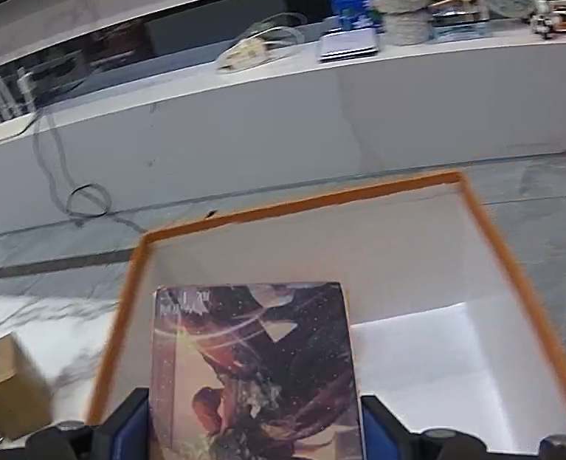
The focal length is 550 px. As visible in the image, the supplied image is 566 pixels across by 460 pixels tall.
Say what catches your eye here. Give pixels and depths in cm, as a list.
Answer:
- orange-rimmed white box [519, 286]: 25.7 cm
- dark printed card box [260, 411]: 12.1 cm
- brown carton [13, 382]: 36.6 cm

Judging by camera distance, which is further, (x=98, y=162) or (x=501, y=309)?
(x=98, y=162)

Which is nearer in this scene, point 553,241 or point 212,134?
point 553,241

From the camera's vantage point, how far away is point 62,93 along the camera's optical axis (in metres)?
1.586

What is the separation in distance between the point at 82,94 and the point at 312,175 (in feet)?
2.480

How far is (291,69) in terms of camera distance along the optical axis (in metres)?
1.311

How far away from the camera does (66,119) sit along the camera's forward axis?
143.8cm

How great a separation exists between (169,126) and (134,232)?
29.6 cm

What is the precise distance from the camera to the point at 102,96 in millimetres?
1532

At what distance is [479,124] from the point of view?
1296 mm

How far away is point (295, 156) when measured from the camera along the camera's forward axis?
139.8 centimetres

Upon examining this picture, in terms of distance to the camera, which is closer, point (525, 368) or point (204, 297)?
point (204, 297)

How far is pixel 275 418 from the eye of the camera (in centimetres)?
12.0

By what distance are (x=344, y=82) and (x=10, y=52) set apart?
1.074m

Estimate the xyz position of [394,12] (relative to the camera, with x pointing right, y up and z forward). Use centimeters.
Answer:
(27.5, 53.4, 127.2)

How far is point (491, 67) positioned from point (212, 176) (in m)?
0.763

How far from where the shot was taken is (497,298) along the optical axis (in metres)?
0.306

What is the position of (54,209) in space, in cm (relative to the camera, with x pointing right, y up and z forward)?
(-67.8, 6.9, 156.1)
